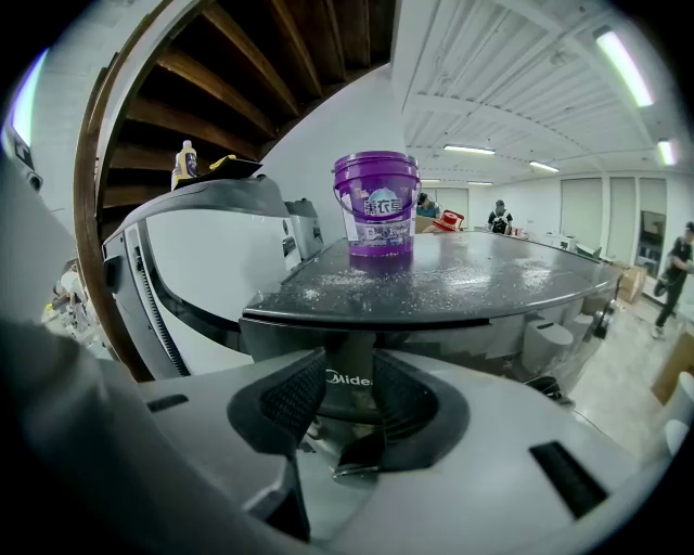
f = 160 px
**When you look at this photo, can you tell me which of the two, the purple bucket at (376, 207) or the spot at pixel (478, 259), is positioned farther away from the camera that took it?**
the purple bucket at (376, 207)

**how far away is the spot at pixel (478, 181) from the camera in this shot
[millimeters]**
approximately 4141 mm

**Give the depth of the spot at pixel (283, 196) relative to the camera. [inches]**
approximately 56.7 in

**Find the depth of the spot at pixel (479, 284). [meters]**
approximately 0.137 m

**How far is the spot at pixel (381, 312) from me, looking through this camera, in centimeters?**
approximately 12.3 cm

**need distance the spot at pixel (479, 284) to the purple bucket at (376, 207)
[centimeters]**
approximately 19.1 cm

